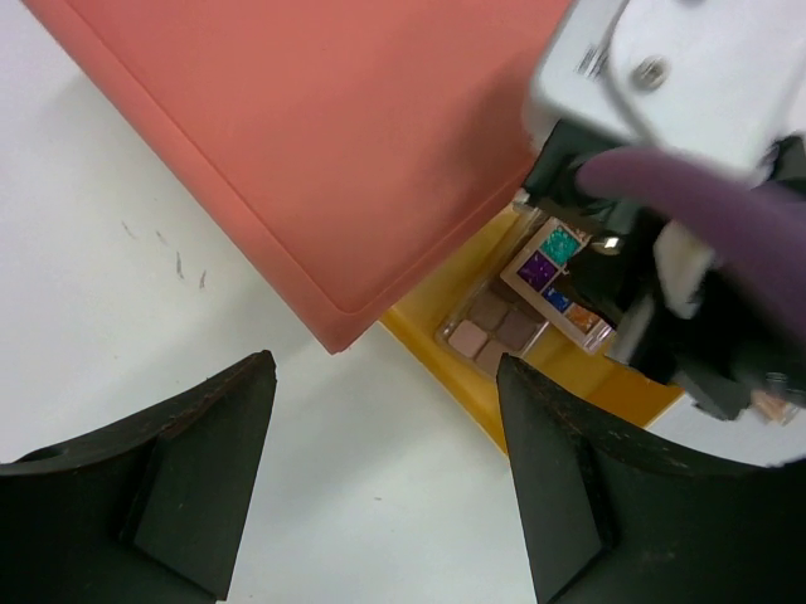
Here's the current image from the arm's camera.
[request] how much left or right till im lined up with the square glitter palette at 535,269
Round it. Answer in a sentence.
[reply] It comes to 0.08 m to the right.
[request] would 0.07 m of forward travel leave the gripper short of the square glitter palette at 535,269
(Y/N)
[reply] Y
